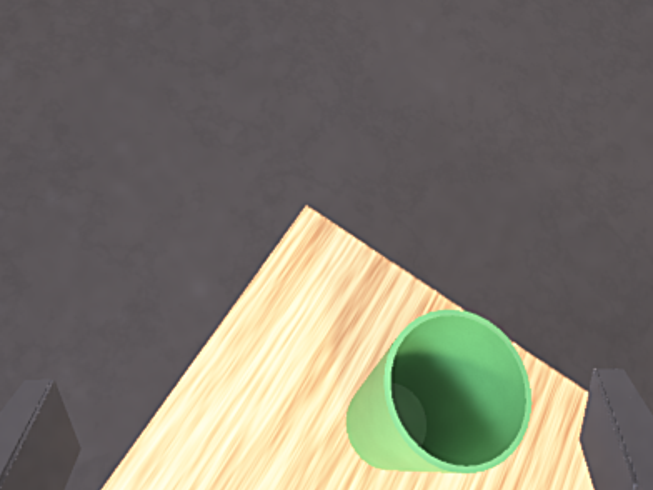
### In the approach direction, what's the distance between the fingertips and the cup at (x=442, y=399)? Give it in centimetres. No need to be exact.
19

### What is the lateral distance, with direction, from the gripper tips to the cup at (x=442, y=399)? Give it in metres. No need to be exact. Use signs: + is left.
-0.05

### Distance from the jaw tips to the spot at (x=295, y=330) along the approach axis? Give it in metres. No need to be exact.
0.22

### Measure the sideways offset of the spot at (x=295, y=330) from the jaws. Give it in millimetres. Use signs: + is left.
+39

